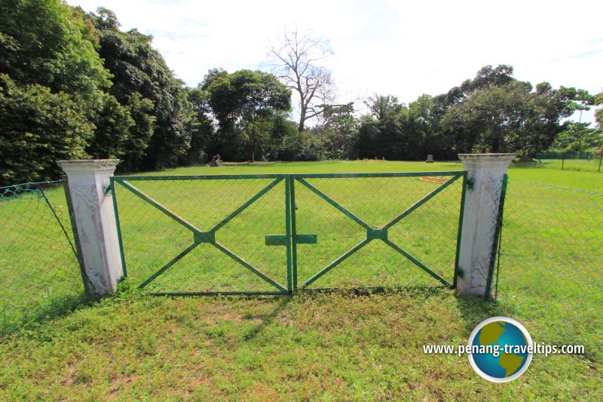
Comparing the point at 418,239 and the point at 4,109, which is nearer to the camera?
the point at 418,239

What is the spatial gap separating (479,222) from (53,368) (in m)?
4.22

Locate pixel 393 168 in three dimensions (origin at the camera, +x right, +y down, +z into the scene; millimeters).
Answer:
(6963, -2444, 20391)

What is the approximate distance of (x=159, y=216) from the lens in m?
6.71

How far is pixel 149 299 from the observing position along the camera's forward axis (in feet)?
10.4

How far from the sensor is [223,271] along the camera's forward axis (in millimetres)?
3898

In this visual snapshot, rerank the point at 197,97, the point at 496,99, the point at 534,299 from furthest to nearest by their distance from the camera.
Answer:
the point at 197,97
the point at 496,99
the point at 534,299

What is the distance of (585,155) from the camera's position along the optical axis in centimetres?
2731

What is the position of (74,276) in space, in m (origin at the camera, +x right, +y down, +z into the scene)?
(-3.07, 1.02, 3.65)

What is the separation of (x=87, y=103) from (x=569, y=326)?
17.0 metres

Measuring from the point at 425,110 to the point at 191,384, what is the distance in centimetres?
4131

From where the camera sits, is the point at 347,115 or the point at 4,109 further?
the point at 347,115

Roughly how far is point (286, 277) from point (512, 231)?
4485 mm

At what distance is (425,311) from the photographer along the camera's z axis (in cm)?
286

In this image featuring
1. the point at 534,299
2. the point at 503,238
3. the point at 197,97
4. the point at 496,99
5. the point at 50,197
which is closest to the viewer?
the point at 534,299

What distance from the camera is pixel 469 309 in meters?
2.86

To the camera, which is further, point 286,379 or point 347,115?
point 347,115

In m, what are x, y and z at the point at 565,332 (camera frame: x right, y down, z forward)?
(2.40, 1.20, 2.46)

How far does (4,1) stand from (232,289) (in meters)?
14.3

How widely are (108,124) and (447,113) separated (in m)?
31.2

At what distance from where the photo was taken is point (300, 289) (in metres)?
3.31

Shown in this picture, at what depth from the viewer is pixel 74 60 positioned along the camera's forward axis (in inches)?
458

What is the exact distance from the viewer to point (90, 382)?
2102mm
